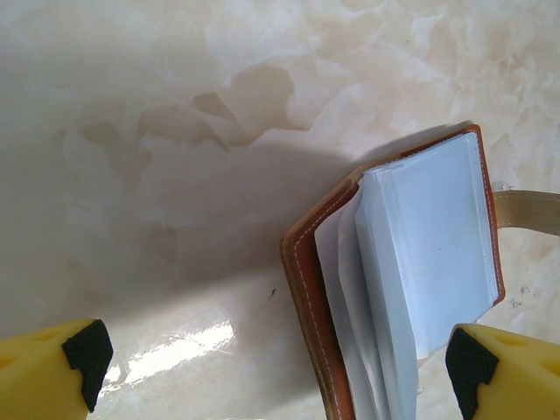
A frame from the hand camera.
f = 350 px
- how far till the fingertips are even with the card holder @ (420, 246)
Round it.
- Something like 7 centimeters.
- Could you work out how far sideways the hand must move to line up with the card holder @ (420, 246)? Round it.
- 7 centimeters to the right to line up with the card holder @ (420, 246).
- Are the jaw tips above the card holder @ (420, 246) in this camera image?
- No.
